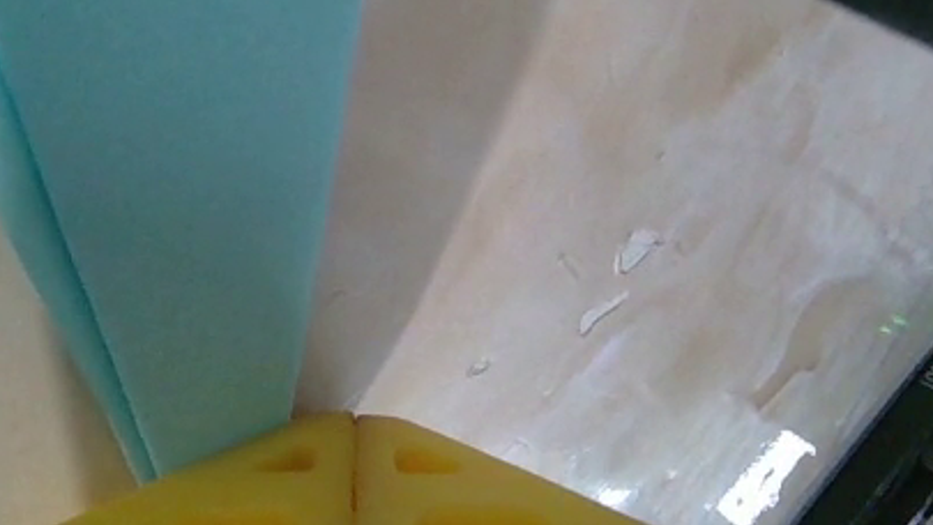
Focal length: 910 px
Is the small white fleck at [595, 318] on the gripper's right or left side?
right

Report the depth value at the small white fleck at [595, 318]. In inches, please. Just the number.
4.9

